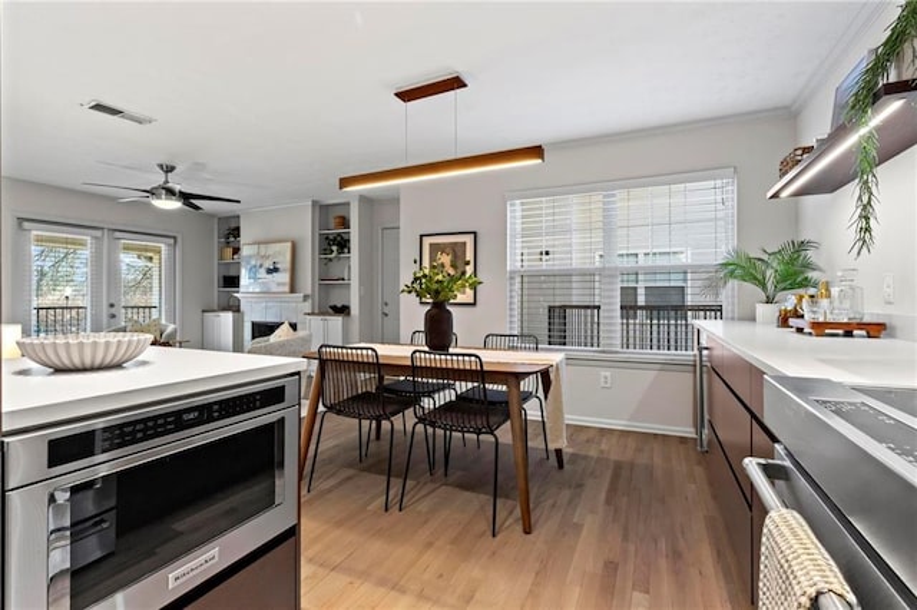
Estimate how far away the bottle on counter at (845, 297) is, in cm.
222.9
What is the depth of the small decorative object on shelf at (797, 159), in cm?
242.2
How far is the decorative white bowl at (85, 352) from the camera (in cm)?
119.0
